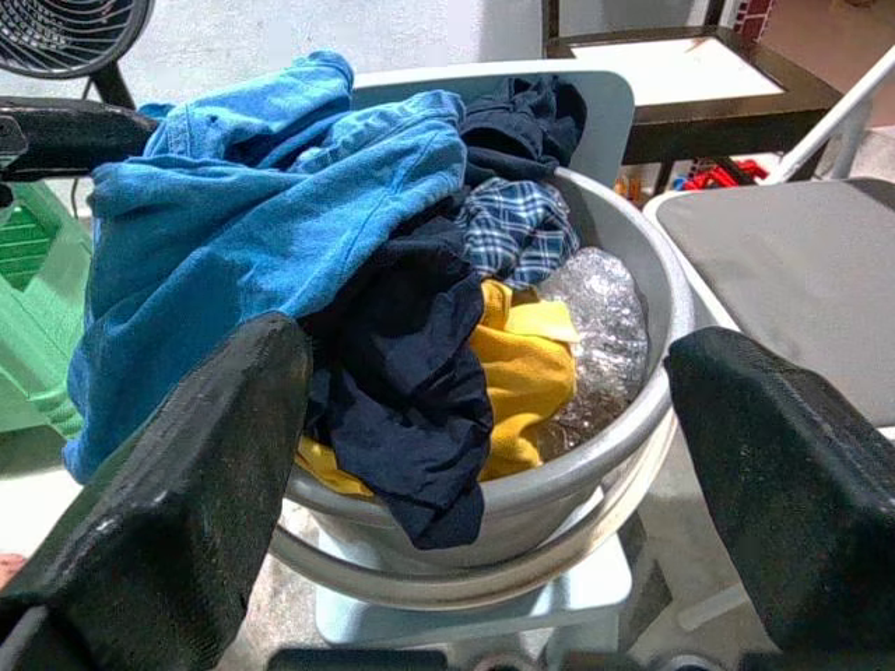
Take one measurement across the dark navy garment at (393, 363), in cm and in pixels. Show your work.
Real span ~ 12.7 cm
Endpoints: (384, 244), (407, 532)
Span in pixels = sqrt((407 - 384)**2 + (532 - 244)**2) = 289 px
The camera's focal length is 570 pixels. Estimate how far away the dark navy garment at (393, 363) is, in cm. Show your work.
Distance = focal length * real span / span in pixels = 570 * 12.7 / 289 = 25.0 cm
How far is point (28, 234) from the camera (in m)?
0.954
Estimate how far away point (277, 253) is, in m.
0.250
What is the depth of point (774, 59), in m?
1.003
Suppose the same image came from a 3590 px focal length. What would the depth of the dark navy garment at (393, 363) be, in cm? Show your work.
Distance = focal length * real span / span in pixels = 3590 * 12.7 / 289 = 157.8 cm
